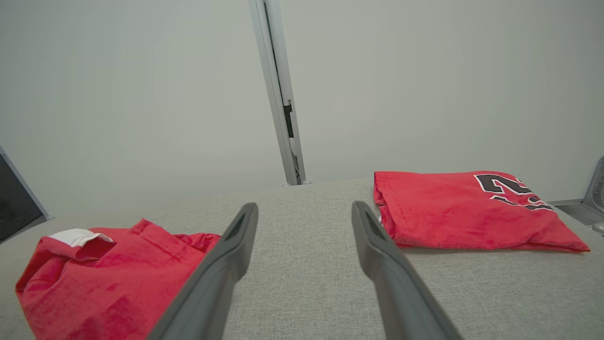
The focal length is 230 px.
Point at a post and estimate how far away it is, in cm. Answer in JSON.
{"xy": [279, 94], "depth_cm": 67.1}
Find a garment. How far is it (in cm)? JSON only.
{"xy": [109, 279], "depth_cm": 19.4}
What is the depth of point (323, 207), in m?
0.373
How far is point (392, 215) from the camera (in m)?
0.266
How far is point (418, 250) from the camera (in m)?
0.262
